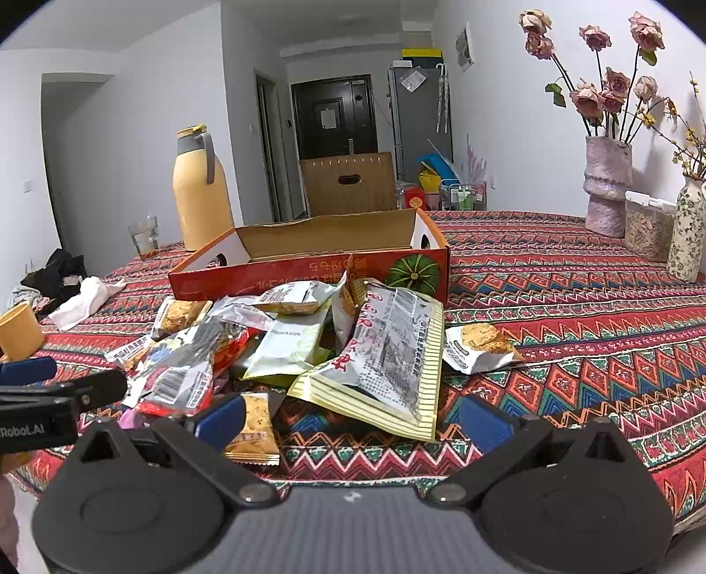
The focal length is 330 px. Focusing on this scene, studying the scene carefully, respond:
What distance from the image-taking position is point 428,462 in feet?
0.59

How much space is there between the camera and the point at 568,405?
0.666 feet

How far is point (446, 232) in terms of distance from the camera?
629mm

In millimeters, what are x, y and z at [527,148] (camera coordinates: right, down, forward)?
(807, -797, 1233)

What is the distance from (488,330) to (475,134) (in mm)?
2310

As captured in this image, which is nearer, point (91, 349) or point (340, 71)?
point (91, 349)

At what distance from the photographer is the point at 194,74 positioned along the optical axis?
2.10 metres

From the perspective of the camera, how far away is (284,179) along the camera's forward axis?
156.59 inches

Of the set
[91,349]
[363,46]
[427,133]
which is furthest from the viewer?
[363,46]

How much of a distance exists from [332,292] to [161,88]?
3381 millimetres

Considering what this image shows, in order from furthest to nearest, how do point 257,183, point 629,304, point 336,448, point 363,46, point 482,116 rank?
point 363,46 → point 257,183 → point 482,116 → point 629,304 → point 336,448

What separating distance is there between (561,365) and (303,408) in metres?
0.22

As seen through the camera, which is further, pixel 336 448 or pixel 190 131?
pixel 190 131

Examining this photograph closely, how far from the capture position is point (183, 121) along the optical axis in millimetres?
2332

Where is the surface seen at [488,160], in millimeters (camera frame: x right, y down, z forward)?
(858, -1020, 1811)

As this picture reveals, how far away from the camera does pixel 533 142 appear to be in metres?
1.15

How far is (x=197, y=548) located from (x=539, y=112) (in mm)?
1551

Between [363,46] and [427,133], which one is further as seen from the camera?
[363,46]

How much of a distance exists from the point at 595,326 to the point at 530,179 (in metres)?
1.31

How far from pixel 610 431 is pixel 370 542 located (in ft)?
0.24

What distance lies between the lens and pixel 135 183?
260.7 cm

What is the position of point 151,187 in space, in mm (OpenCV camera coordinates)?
(-2037, -1311, 2641)

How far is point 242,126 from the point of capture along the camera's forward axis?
2649 millimetres
